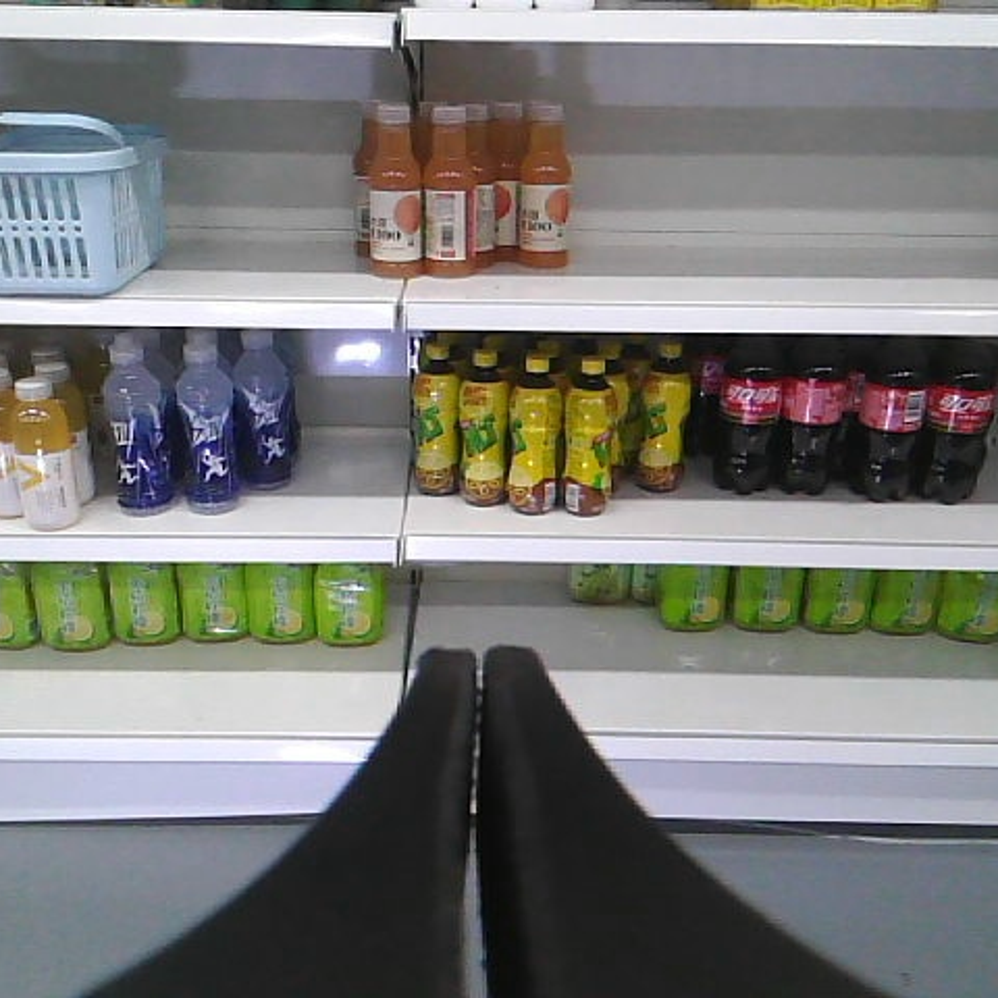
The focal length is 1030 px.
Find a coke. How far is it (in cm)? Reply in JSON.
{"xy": [753, 375], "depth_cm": 133.8}
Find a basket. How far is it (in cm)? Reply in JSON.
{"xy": [59, 192], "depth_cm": 108.9}
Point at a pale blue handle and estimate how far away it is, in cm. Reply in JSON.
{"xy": [13, 119], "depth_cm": 105.8}
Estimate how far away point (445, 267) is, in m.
1.262
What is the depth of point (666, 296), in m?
1.189
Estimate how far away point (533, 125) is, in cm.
128.1
